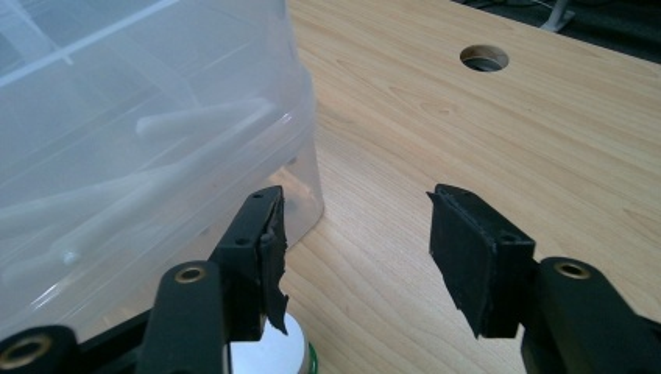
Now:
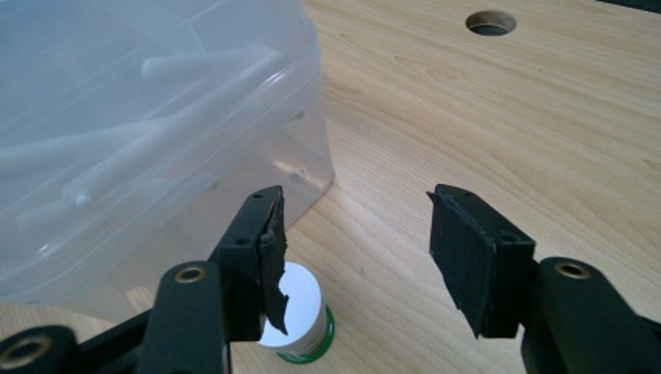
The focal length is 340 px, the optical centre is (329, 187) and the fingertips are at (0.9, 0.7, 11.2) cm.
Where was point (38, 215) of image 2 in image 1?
[24, 273]
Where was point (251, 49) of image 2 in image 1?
[246, 100]
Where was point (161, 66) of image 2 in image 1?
[156, 124]
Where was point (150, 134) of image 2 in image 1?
[144, 188]
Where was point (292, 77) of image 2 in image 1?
[287, 126]
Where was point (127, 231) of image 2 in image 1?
[115, 283]
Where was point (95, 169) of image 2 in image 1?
[87, 225]
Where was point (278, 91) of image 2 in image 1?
[273, 140]
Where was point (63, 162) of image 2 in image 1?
[53, 221]
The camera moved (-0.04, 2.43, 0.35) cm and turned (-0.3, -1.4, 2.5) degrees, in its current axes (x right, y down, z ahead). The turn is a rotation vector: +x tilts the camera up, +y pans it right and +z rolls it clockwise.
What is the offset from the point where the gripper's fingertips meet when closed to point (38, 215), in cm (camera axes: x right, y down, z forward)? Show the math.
Same point in image 1: (24, 273)
Lens distortion: small
With the camera's turn undone = (24, 273) rotated by (0.3, 1.4, -2.5) degrees = (43, 282)
Shift in y = 282 − 215 = 67 px
Pixels from centre = 282 − 187 = 95 px
Depth = (focal length × move down − pixels from centre × move ahead) / shift = (340 × 2.43 − 95 × 0.35) / 67 = (826.2 − 33.25) / 67 = 792.95 / 67 = 11.8 cm
Right of the camera = (x − centre x) × depth / focal length = (38 − 329) × 11.8 / 340 = -10.1 cm
Down from the camera = (y − centre y) × depth / focal length = (215 − 187) × 11.8 / 340 = 1.0 cm
Offset = (right, down, depth) − fingertips = (-10.1, 1.0, 11.8) − (0.9, 0.7, 11.2) = (-11.0, 0.3, 0.6) cm
Would closing now pinch that exact spot? no
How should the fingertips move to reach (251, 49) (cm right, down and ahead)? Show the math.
Same point in image 1: (246, 100)
Lens distortion: small
With the camera's turn undone = (246, 100) rotated by (0.3, 1.4, -2.5) degrees = (251, 102)
Shift in y = 102 − 49 = 53 px
Pixels from centre = 102 − 187 = -85 px
Depth = (focal length × move down − pixels from centre × move ahead) / shift = (340 × 2.43 − (-85) × 0.35) / 53 = (826.2 − (-29.75)) / 53 = 855.95 / 53 = 16.2 cm
Right of the camera = (x − centre x) × depth / focal length = (251 − 329) × 16.2 / 340 = -3.7 cm
Down from the camera = (y − centre y) × depth / focal length = (49 − 187) × 16.2 / 340 = -6.6 cm
Offset = (right, down, depth) − fingertips = (-3.7, -6.6, 16.2) − (0.9, 0.7, 11.2) = (-4.6, -7.3, 5.0) cm
Would closing now pinch that exact spot? no
